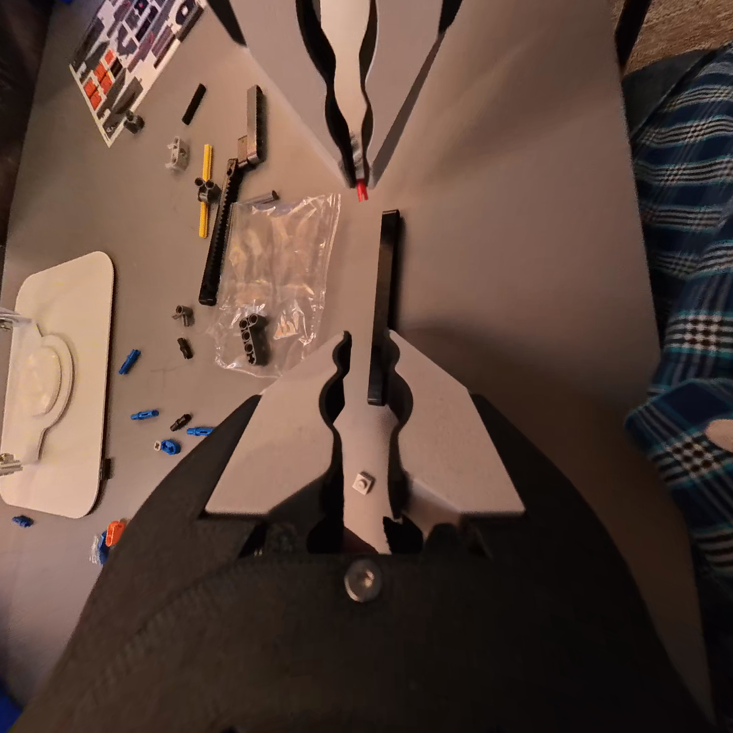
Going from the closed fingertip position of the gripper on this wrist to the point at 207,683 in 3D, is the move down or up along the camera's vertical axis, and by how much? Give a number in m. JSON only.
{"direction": "down", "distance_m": 0.056}

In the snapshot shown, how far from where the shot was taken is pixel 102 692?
0.039 m

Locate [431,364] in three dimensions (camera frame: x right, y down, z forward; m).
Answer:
(0.023, -0.001, 0.108)

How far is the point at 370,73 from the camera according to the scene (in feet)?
0.325

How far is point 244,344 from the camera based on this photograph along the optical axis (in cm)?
19.0

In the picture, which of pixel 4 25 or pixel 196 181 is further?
pixel 4 25

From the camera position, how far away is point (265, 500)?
0.065 m

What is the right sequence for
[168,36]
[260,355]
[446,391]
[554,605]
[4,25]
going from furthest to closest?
[4,25]
[168,36]
[260,355]
[446,391]
[554,605]

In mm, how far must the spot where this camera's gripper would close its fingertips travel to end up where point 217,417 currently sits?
123

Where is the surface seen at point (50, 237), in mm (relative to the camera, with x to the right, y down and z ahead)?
(-326, -133, 317)

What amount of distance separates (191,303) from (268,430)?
0.187 metres

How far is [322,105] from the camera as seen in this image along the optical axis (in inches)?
4.27

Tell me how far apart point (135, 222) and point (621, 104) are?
33.2cm

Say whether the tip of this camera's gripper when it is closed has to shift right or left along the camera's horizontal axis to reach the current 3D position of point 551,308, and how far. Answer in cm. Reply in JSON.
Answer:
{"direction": "right", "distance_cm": 8.0}

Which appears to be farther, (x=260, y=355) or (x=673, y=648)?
(x=260, y=355)

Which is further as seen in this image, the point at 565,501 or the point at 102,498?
the point at 102,498

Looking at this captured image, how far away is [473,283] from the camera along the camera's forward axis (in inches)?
5.81

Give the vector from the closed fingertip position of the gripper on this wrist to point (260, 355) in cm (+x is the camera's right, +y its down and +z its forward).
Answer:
(-6.5, 0.9, 3.7)

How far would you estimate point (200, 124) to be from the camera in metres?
0.240

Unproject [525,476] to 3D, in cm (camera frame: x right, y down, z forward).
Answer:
(3.6, 2.5, 7.0)

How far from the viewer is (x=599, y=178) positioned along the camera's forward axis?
0.431ft

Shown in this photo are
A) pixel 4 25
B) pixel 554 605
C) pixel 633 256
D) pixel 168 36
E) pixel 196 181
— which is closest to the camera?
pixel 554 605

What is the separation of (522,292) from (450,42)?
5.65 inches

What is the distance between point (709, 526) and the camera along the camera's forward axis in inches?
3.42

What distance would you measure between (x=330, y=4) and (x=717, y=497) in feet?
1.039

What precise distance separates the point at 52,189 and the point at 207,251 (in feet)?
0.856

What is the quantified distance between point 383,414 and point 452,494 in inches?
3.70
